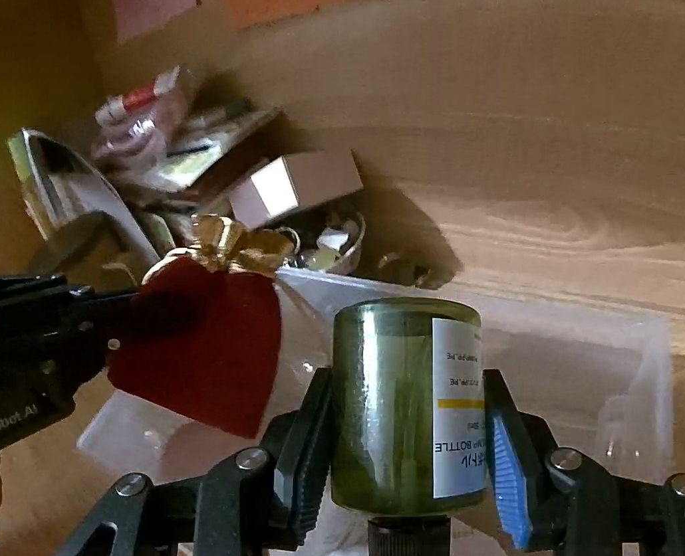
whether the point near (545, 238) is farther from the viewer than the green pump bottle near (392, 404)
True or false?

true

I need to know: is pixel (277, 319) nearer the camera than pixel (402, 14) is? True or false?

true

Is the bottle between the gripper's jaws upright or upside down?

Upside down

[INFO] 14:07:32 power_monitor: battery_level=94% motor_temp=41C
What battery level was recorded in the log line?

The recorded battery level was 94%.

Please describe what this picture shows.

A robotic gripper holds a green bottle above a translucent plastic container, while a second black gripper holds a red pouch with a gold ribbon near a pile of assorted small items.

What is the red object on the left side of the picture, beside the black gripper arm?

A red pouch with a gold ribbon

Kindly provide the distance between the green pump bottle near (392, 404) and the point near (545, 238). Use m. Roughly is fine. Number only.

0.22

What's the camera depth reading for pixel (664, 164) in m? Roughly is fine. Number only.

0.18

